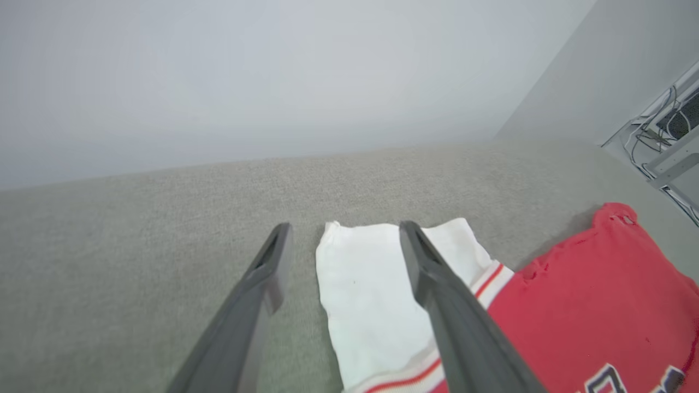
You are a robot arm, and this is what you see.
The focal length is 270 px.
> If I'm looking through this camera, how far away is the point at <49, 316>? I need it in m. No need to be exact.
0.17 m
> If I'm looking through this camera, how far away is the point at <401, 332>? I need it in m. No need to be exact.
0.20 m
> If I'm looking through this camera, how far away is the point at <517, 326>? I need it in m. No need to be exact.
0.21 m
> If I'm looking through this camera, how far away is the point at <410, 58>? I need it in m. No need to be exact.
0.38 m
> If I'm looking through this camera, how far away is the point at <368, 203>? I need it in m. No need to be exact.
0.29 m
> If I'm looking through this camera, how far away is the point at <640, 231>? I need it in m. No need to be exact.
0.32 m
